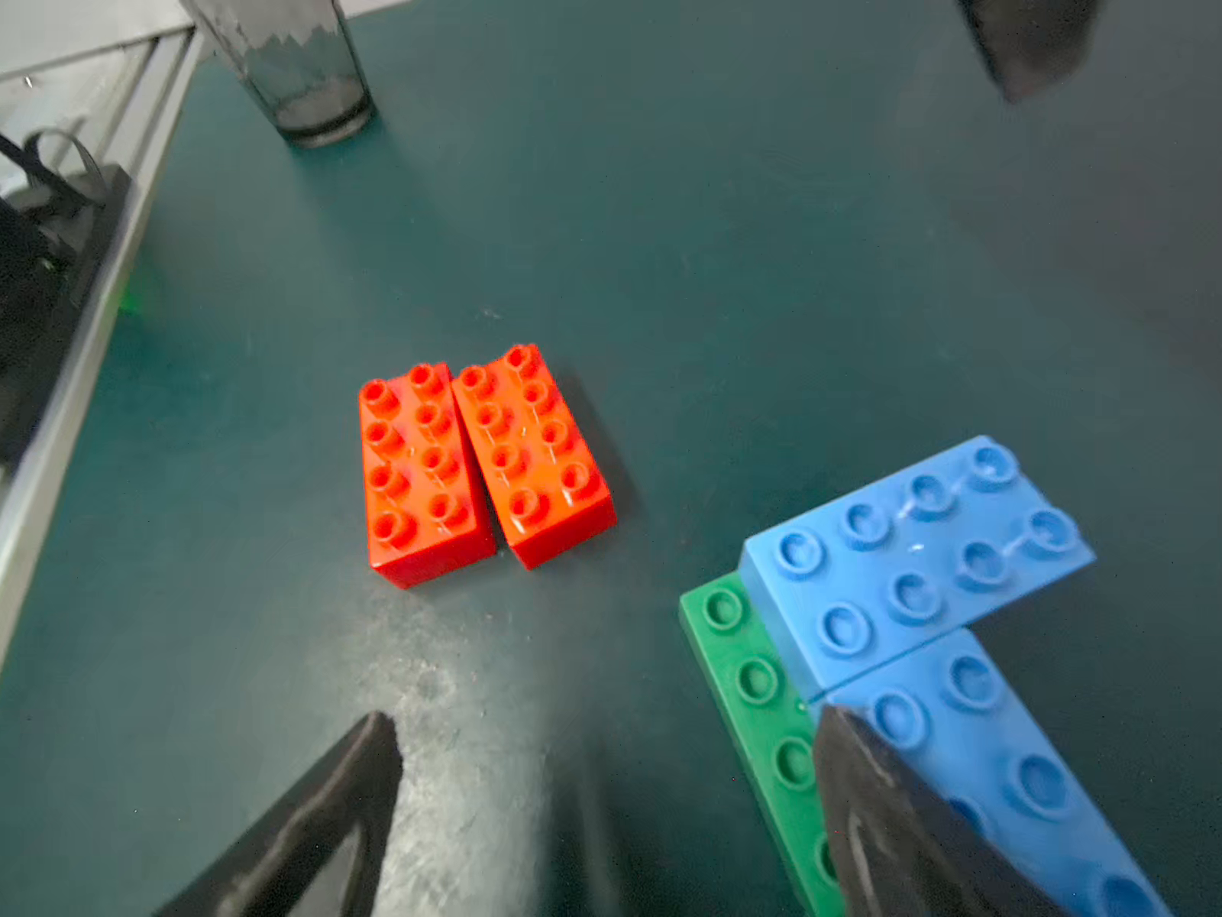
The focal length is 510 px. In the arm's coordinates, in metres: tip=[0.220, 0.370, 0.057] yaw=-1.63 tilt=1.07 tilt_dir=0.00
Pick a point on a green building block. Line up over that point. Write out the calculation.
Green building block: pixel (773, 730)
Spot straight below the gripper: (605, 772)
Gap right in the image ≈ 0.039 m
Gap up in the image ≈ 0.005 m
Image right, in the arm's axes = (cos(yaw), sin(yaw)) = (cos(-1.63), sin(-1.63)) = (-0.059, -0.998)
Image up, in the arm's axes = (-sin(yaw), cos(yaw)) = (0.998, -0.059)
Move = gap right × image right + gap up × image up = 0.039 × (-0.059, -0.998) + 0.005 × (0.998, -0.059) = (0.003, -0.039) m
New position = tip + move = (0.220, 0.370) + (0.003, -0.039) = (0.223, 0.331) m
Distance to move = √(0.003² + (-0.039)²) = 0.039 m
Lined up to begin with (within 0.02 m)? 0.039 ≥ 0.02, so no
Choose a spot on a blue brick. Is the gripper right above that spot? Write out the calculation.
Blue brick: pixel (900, 562)
Spot straight below the gripper: (605, 772)
Gap right in the image ≈ 0.068 m
Gap up in the image ≈ 0.034 m
Image right, in the arm's axes = (cos(yaw), sin(yaw)) = (cos(-1.63), sin(-1.63)) = (-0.059, -0.998)
Image up, in the arm's axes = (-sin(yaw), cos(yaw)) = (0.998, -0.059)
Move = gap right × image right + gap up × image up = 0.068 × (-0.059, -0.998) + 0.034 × (0.998, -0.059) = (0.030, -0.070) m
New position = tip + move = (0.220, 0.370) + (0.030, -0.070) = (0.250, 0.300) m
Distance to move = √(0.030² + (-0.070)²) = 0.076 m
Lined up (within 0.02 m)? 0.076 ≥ 0.02, so no
